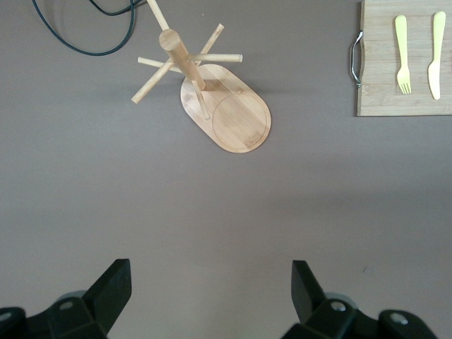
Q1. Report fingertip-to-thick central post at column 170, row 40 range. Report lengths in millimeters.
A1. 269 mm

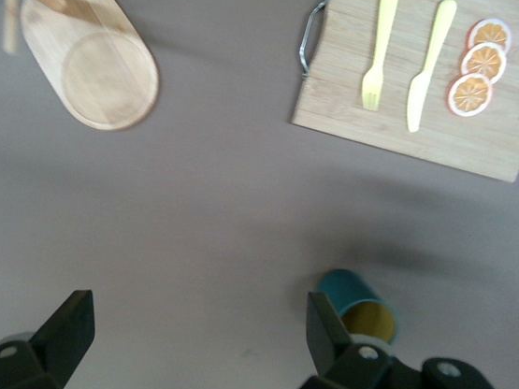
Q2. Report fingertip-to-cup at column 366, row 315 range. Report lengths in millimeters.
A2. 430 mm

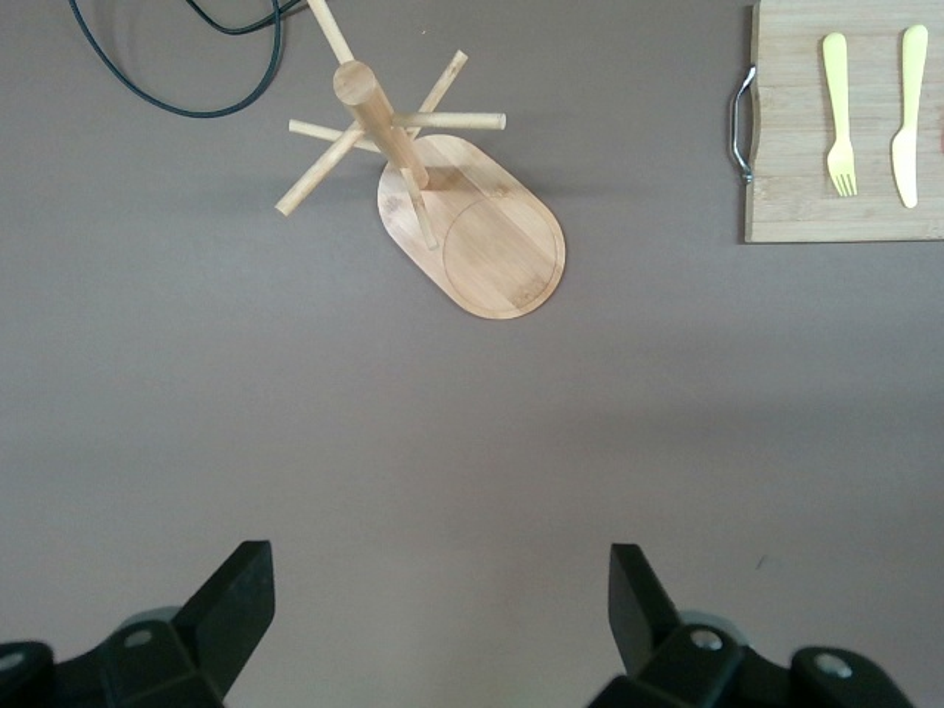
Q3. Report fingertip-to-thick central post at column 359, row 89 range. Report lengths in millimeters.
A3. 269 mm

